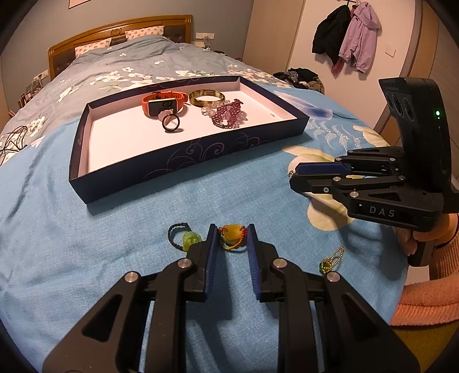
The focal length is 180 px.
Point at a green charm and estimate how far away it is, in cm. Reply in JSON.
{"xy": [189, 240], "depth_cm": 11.3}
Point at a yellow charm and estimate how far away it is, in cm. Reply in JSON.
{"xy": [233, 234], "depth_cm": 12.3}
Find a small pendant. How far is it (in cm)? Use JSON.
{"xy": [328, 262], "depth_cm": 12.1}
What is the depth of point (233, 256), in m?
0.120
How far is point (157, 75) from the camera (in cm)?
63.1
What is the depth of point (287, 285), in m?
0.064
